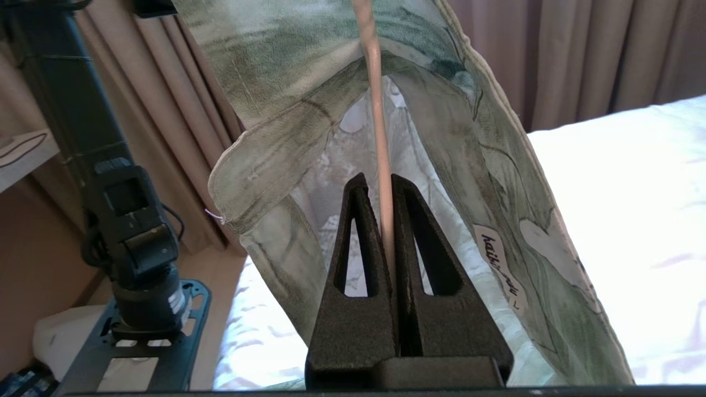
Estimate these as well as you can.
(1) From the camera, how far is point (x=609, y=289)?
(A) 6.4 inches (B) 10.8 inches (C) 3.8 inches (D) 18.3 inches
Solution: D
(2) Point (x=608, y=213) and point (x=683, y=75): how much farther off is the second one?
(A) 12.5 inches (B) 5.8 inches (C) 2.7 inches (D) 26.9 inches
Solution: D
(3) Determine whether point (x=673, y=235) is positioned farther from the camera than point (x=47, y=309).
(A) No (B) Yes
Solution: A
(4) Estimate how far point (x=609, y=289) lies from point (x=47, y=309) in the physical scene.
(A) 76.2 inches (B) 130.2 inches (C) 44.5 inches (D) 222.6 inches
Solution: A
